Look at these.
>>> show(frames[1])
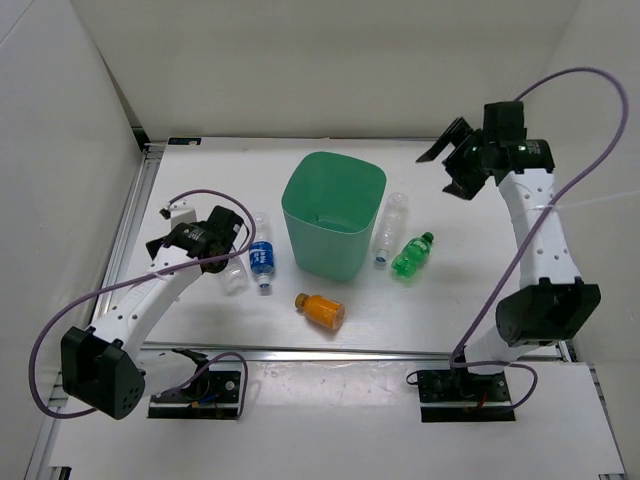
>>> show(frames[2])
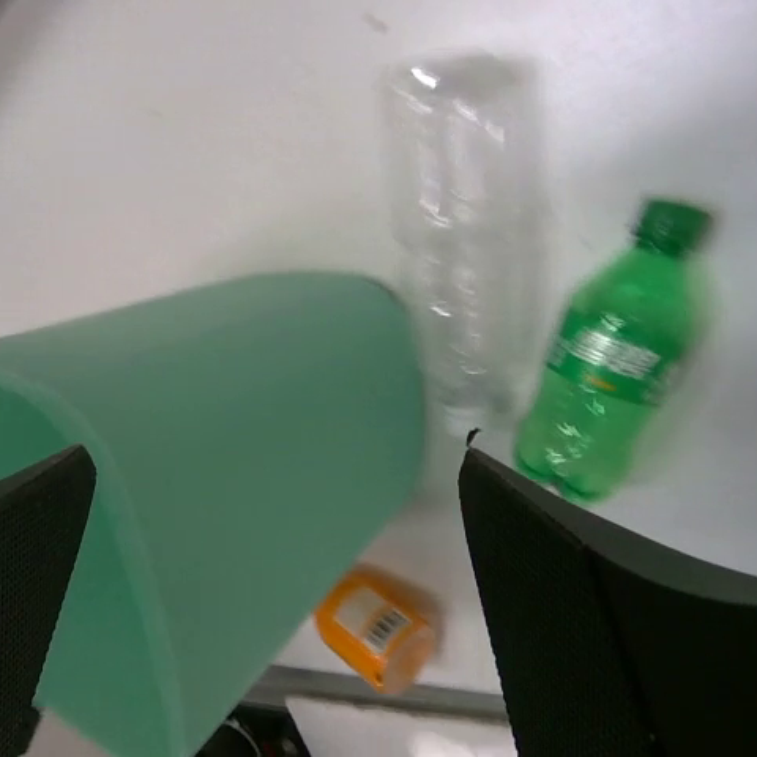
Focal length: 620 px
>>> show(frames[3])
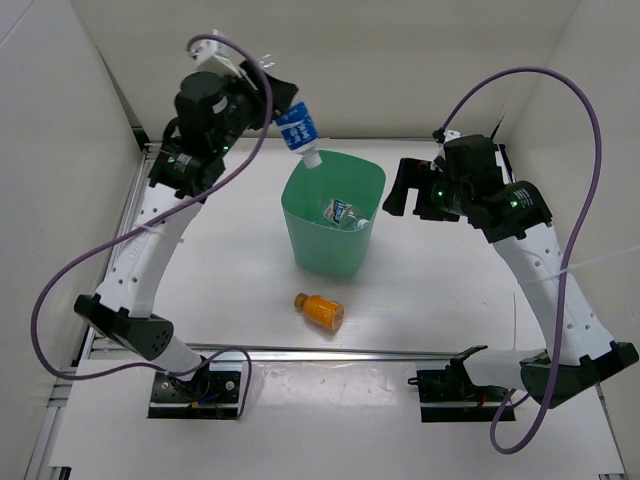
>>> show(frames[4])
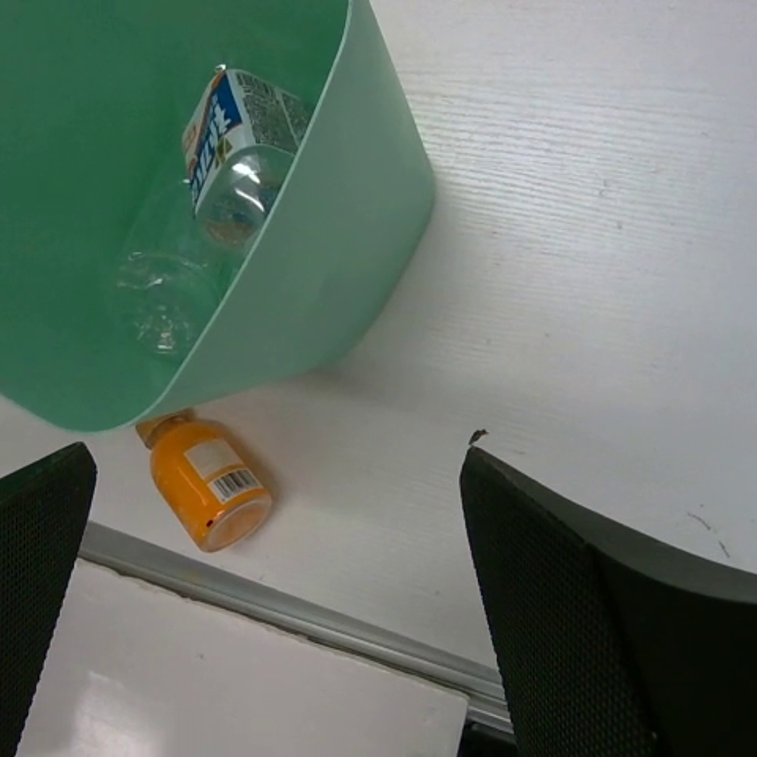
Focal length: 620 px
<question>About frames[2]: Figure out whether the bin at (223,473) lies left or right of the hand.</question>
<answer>left</answer>
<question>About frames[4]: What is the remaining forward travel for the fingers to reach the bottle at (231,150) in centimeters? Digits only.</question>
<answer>19.4</answer>
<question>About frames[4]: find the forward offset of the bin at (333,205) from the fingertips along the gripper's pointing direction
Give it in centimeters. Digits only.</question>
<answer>12.4</answer>
